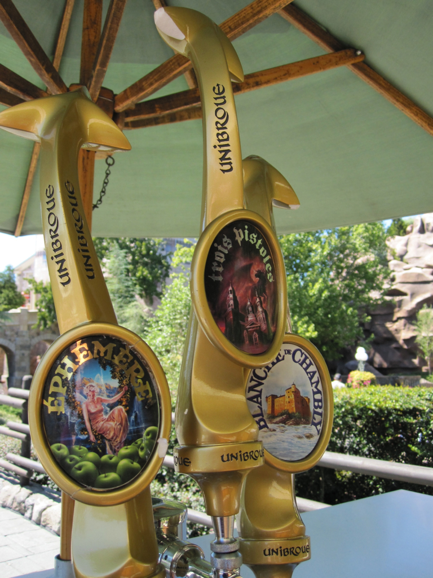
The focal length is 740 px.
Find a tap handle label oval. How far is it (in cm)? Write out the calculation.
Pixel: (100, 412)
Endpoints: (95, 503), (107, 324)
Size in pixels = √((107 − 95)² + (503 − 324)²) = 179 px
True size ≈ 10.6 cm
Distance from the camera = focal length × true size ÷ size in pixels = 740 × 10.6 ÷ 179 = 43.8 cm
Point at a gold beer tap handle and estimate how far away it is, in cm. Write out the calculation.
Pixel: (213, 104)
Endpoints: (193, 11), (231, 209)
Size in pixels = √((231 − 193)² + (209 − 11)²) = 202 px
True size ≈ 13.4 cm
Distance from the camera = focal length × true size ÷ size in pixels = 740 × 13.4 ÷ 202 = 49.1 cm
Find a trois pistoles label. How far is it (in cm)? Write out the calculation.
Pixel: (242, 286)
Endpoints: (233, 221), (251, 353)
Size in pixels = √((251 − 233)² + (353 − 221)²) = 133 px
True size ≈ 8.4 cm
Distance from the camera = focal length × true size ÷ size in pixels = 740 × 8.4 ÷ 133 = 46.7 cm
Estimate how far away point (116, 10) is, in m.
0.722
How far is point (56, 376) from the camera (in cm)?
43.6
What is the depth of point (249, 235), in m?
0.475
